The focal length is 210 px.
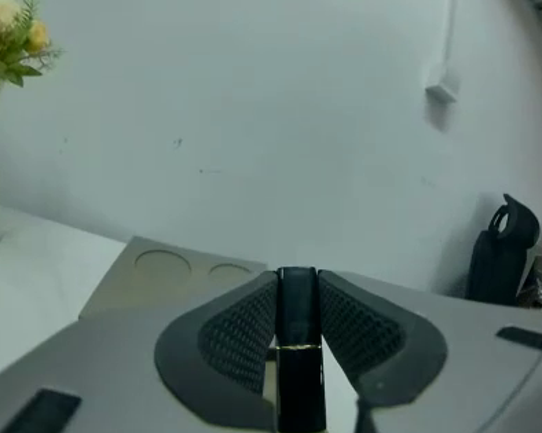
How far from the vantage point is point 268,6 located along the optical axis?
0.886 feet

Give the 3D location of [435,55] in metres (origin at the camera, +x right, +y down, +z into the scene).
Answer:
(0.425, -0.402, 0.331)

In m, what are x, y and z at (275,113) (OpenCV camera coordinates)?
(0.006, -0.189, 0.349)

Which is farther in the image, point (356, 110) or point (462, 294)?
point (462, 294)

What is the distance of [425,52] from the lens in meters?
0.327

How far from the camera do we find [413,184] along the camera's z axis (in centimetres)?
44.6

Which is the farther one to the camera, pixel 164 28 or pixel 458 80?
pixel 458 80

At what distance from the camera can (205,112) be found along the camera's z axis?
0.334m

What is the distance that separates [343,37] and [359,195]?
347 mm

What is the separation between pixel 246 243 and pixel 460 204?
25.41 inches

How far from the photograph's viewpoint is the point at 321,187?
412 mm

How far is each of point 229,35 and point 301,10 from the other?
6.20 inches

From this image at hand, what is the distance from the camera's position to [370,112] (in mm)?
368

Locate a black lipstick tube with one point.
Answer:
(300, 374)

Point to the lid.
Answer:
(182,271)

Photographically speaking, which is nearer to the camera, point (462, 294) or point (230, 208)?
point (230, 208)

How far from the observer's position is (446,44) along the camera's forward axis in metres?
0.317

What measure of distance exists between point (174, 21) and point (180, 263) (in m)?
0.428

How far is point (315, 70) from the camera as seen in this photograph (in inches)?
12.87
